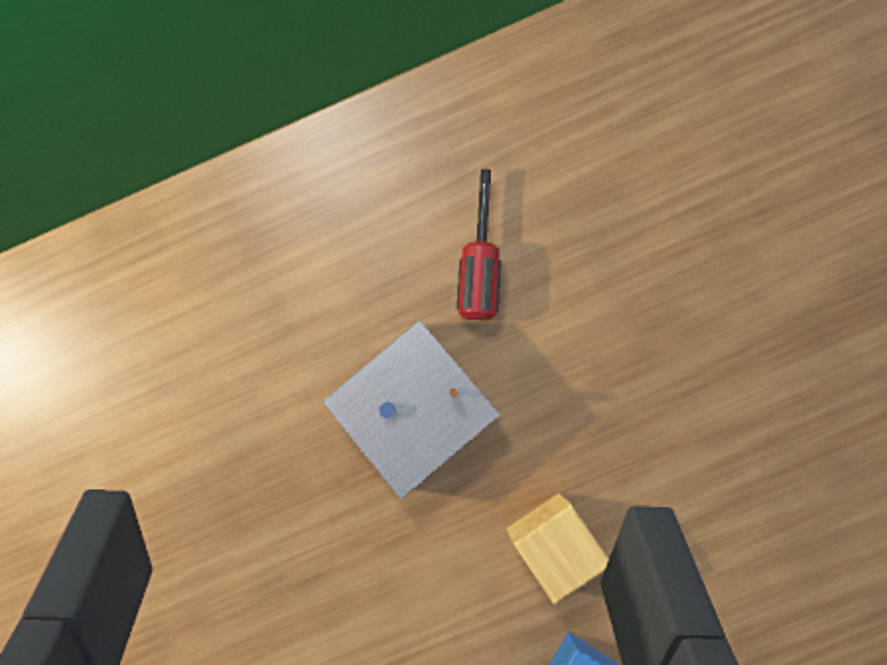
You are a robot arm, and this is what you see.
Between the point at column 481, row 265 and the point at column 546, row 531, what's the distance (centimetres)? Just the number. 15.8
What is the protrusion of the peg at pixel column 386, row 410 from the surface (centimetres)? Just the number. 0.8
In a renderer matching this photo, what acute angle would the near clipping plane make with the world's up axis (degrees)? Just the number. 86
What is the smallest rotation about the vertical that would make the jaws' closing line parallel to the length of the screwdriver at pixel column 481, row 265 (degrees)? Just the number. 88
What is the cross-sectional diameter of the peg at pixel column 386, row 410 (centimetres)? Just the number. 0.9
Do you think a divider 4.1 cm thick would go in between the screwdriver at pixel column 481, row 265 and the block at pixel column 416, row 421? Nope
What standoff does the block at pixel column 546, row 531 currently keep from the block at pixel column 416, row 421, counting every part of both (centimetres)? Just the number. 5.9
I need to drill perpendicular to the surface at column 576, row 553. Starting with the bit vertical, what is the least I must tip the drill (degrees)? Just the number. 0
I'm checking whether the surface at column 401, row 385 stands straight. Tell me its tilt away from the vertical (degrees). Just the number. 90
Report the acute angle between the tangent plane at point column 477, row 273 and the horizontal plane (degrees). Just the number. 8
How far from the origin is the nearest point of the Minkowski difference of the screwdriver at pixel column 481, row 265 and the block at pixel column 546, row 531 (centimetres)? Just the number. 11.4
